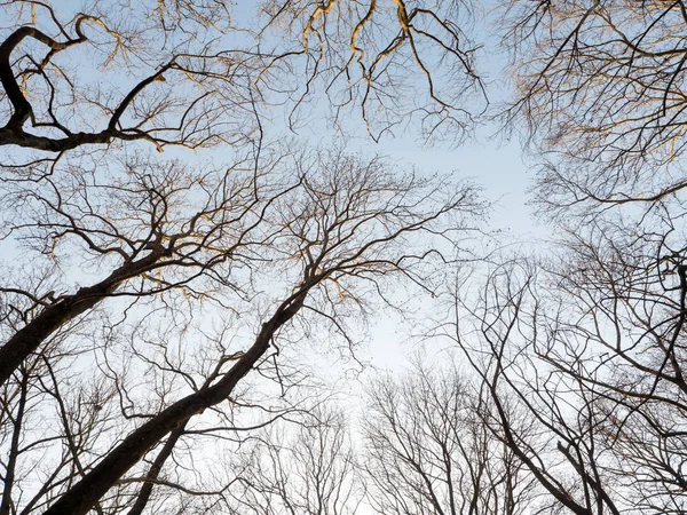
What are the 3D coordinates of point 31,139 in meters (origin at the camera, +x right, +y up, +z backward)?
(-2.92, 1.11, -4.11)

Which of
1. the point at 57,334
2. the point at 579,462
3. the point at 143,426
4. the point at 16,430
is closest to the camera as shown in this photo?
the point at 579,462

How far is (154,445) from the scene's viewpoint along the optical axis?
14.9 feet

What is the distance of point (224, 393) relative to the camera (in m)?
5.02

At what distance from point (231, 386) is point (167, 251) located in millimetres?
2306

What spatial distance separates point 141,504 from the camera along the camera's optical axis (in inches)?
218

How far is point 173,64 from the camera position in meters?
4.78

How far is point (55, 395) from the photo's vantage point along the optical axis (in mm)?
4465

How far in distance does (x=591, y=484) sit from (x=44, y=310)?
5656mm

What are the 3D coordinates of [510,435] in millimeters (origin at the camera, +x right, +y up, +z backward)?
(1373, -1467, -3617)

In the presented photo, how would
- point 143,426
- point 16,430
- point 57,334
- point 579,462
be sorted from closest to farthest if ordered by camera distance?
1. point 579,462
2. point 143,426
3. point 16,430
4. point 57,334

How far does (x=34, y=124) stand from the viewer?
4297 millimetres

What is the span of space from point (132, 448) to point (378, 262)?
14.0 feet

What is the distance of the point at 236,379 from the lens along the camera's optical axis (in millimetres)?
5289

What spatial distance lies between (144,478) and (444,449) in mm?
6886

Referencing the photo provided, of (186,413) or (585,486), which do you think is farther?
(186,413)

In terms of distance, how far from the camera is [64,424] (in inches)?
189

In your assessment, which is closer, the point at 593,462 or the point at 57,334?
the point at 593,462

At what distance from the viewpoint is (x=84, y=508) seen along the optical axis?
3682 millimetres

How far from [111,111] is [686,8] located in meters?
6.90

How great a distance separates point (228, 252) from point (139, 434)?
116 inches

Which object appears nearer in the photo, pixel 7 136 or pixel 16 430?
pixel 7 136

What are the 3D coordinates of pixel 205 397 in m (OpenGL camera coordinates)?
(-1.53, -1.56, -4.88)
